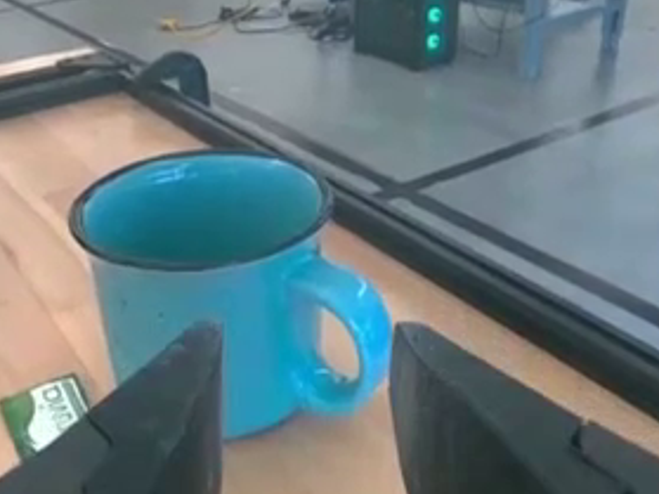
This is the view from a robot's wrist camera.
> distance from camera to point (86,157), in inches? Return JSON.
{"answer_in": 24.5}
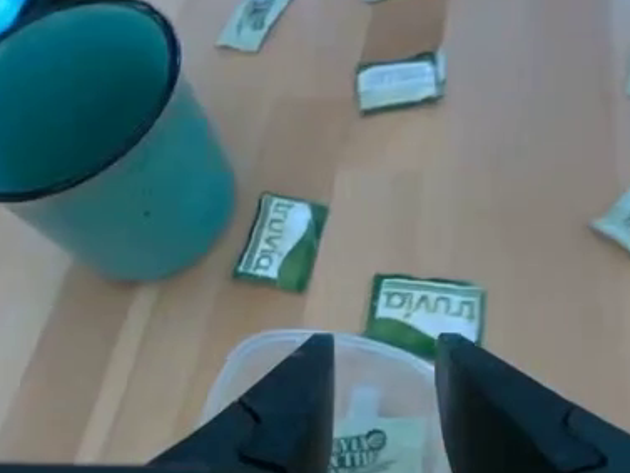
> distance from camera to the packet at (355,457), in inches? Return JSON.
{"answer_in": 8.4}
